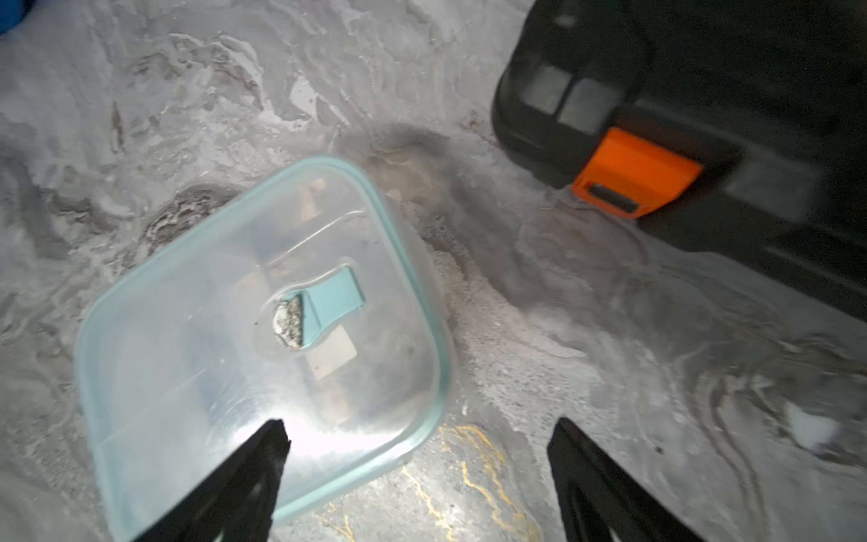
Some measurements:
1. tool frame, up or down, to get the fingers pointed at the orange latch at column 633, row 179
up
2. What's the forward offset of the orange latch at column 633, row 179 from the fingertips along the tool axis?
2.8 inches
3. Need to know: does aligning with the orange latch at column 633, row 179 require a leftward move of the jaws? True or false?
false
